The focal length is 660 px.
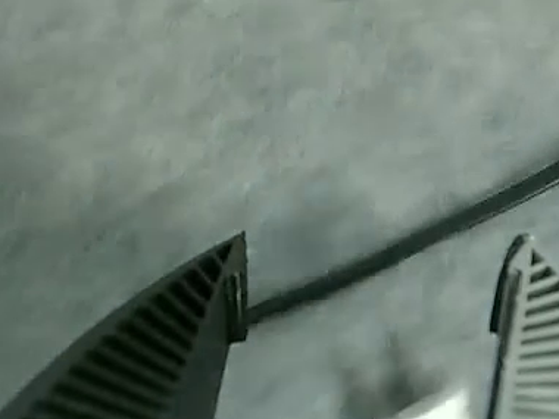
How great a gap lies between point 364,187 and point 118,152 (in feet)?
0.243

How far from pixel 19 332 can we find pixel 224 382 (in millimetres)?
63

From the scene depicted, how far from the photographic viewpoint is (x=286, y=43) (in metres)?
0.189

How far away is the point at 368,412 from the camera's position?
6.49 inches

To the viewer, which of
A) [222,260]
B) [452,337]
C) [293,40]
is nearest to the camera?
[222,260]

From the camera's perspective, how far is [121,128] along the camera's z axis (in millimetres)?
198

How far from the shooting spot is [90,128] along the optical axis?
200mm

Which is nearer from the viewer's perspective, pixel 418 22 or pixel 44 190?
pixel 418 22

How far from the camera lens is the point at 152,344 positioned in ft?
0.331

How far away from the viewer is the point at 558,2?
17.1 cm

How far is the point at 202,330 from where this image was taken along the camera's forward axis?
0.106 meters

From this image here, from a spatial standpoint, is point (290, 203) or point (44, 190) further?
point (44, 190)

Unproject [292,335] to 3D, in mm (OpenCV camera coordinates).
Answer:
(3, 32, 173)

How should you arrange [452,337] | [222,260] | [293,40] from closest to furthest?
[222,260] → [452,337] → [293,40]

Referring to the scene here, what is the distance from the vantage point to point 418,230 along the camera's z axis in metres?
0.170

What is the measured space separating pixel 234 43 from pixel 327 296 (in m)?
0.078

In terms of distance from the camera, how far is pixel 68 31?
0.209 meters

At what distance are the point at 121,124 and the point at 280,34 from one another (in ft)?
0.179

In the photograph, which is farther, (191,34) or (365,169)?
(191,34)

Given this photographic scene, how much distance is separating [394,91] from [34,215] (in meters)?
0.112

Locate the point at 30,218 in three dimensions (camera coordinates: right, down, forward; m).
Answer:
(-0.074, 0.003, 0.200)

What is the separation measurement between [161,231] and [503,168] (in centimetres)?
9.4

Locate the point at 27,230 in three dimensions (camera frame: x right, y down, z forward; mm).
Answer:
(-75, 6, 199)
